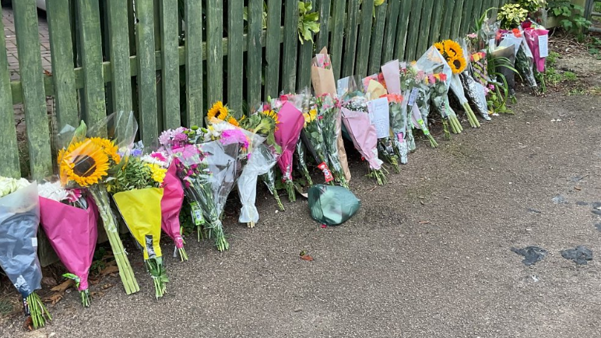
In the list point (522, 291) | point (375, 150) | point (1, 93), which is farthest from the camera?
point (375, 150)

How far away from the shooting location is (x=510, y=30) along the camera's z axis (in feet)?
20.6

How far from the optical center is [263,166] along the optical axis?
382cm

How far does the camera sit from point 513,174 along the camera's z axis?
467 cm

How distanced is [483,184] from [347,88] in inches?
43.6

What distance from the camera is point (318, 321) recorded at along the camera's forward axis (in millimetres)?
3017

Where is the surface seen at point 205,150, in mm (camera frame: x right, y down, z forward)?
(-497, -96, 3521)

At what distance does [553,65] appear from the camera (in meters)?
7.07

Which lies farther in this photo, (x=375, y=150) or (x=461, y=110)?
(x=461, y=110)

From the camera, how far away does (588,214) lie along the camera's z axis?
411 cm

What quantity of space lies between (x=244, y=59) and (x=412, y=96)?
1.46 meters

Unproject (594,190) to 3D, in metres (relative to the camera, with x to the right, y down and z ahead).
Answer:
(1.91, 0.14, 4.45)

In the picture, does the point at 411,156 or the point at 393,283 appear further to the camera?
the point at 411,156

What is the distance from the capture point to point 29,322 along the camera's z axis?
2.88 metres

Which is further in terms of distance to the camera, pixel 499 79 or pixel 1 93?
pixel 499 79

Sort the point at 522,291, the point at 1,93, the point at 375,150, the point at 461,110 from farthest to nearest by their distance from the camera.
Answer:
the point at 461,110, the point at 375,150, the point at 522,291, the point at 1,93

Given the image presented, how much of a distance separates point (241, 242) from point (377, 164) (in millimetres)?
1205

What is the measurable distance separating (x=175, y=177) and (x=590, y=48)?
237 inches

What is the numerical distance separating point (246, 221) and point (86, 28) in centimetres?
136

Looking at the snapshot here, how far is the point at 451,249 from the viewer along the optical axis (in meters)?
3.66

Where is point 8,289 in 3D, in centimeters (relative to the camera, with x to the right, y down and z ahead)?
(-135, 56, 308)

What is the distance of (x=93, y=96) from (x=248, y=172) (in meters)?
1.01

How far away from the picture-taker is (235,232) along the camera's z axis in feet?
12.2
